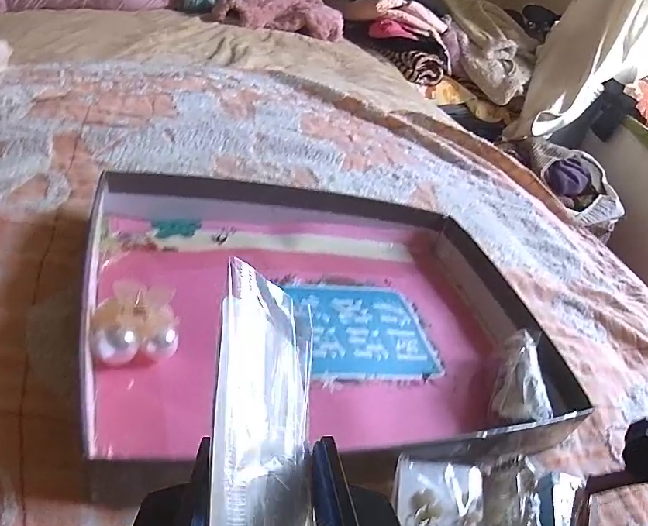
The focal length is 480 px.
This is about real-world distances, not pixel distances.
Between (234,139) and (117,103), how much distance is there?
0.157m

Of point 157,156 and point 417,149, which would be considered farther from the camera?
point 417,149

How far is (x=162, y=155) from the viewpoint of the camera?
431 mm

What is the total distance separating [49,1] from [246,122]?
3.277 ft

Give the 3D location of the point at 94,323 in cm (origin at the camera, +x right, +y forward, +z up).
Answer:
(-11.2, 21.4, -2.7)

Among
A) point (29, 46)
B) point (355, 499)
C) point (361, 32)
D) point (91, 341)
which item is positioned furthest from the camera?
point (361, 32)

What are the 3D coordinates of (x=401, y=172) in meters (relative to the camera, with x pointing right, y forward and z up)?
(0.099, 0.594, 0.116)

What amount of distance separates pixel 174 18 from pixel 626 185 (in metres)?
1.723

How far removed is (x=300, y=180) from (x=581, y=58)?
1.648 metres

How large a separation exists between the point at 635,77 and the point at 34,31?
2.175m

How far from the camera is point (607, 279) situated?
22.01 inches

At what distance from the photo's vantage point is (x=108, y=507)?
0.161 meters

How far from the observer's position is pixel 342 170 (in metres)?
0.533

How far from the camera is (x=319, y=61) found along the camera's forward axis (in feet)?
3.660

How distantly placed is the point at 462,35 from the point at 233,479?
191.9cm

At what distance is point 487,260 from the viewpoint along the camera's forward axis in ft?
1.273

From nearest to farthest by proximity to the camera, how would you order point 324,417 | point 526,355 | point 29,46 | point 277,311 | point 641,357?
1. point 277,311
2. point 324,417
3. point 526,355
4. point 641,357
5. point 29,46

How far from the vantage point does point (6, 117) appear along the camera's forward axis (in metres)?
0.418

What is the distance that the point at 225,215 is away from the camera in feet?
1.170

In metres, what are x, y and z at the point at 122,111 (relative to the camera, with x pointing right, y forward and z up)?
(-0.223, 0.497, 0.181)

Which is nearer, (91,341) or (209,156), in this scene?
(91,341)

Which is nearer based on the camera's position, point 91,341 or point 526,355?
point 91,341

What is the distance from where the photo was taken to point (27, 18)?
0.941 metres
